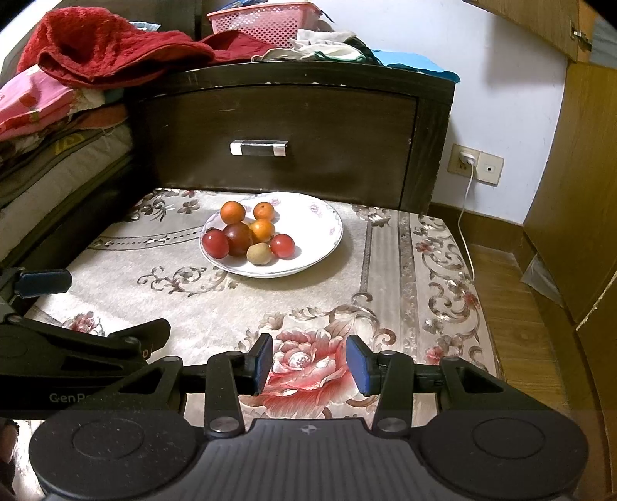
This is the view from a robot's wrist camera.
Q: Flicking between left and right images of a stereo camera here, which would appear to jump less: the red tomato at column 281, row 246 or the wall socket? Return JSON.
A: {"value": "the wall socket"}
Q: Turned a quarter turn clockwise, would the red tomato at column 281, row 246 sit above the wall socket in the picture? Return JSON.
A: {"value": "yes"}
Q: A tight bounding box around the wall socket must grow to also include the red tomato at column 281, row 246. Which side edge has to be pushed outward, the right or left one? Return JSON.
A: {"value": "left"}
